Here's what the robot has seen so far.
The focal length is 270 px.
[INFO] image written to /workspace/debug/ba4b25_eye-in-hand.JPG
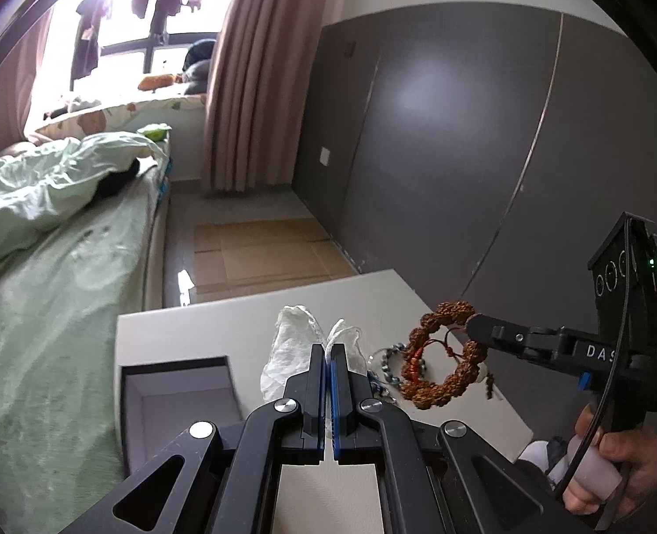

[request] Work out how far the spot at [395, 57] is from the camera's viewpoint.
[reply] About 782mm.
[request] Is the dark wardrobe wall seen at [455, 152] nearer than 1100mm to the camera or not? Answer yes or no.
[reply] Yes.
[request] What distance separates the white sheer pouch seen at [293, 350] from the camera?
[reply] About 119mm.
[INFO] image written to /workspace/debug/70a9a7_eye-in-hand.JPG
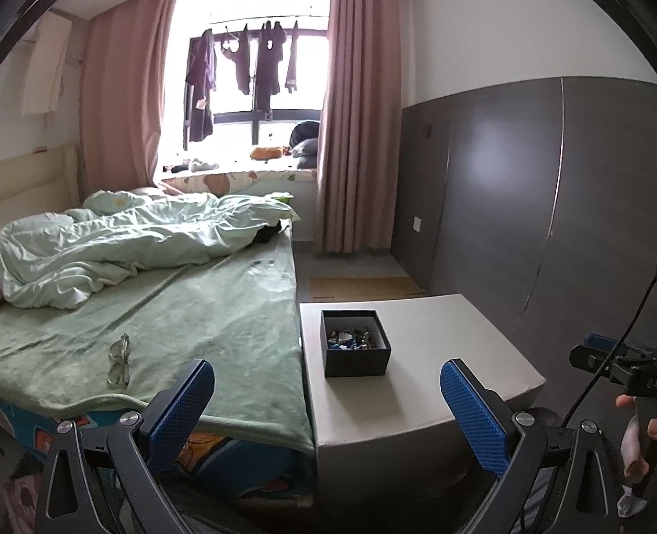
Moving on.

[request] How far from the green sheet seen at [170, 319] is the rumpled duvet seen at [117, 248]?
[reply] About 431mm.
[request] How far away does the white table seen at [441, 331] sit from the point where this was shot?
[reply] About 535mm.
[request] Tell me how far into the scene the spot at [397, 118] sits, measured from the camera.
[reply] About 1742mm.
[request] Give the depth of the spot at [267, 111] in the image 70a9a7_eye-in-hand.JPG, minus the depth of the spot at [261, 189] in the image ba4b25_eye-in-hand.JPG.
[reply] 322mm.
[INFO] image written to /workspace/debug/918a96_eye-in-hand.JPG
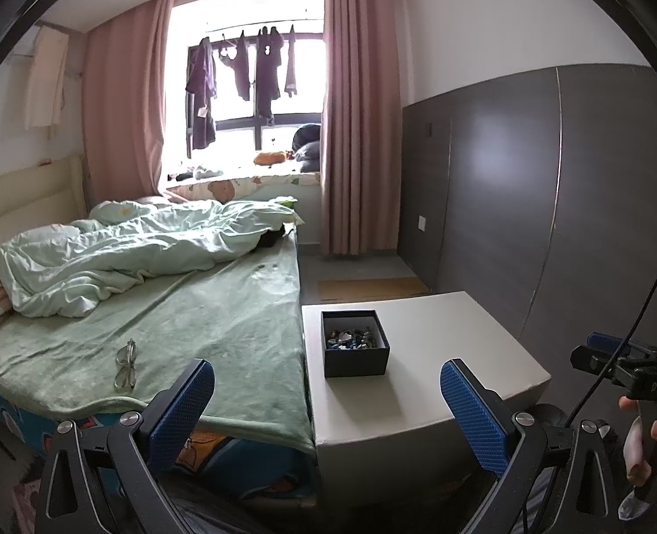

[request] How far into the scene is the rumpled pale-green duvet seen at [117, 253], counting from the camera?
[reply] About 721mm.
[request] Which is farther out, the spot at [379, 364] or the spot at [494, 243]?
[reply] The spot at [494, 243].
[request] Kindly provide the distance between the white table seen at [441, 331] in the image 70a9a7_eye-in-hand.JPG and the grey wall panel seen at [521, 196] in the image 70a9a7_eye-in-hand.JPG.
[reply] About 662mm.
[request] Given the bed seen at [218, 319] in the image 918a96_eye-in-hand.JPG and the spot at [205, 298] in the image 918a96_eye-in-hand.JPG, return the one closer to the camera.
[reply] The bed seen at [218, 319] in the image 918a96_eye-in-hand.JPG.
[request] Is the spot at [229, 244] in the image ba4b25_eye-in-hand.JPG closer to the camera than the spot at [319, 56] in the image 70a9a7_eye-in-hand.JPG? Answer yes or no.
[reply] Yes.
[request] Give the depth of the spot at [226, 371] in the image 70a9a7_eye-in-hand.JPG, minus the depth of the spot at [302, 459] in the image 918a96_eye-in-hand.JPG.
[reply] 79mm.
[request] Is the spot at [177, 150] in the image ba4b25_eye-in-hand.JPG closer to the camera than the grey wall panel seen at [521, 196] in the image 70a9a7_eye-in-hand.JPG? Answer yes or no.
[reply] No.
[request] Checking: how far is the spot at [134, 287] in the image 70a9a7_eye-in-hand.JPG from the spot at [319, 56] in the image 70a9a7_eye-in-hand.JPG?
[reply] About 2671mm.
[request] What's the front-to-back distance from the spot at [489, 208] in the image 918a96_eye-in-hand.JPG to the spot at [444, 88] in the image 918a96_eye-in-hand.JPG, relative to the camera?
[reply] About 200mm.
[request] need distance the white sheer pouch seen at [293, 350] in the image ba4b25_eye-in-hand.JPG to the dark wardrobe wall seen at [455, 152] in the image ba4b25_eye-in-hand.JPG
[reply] About 768mm.
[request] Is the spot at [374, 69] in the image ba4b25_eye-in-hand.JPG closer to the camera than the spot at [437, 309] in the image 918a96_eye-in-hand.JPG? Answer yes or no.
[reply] No.
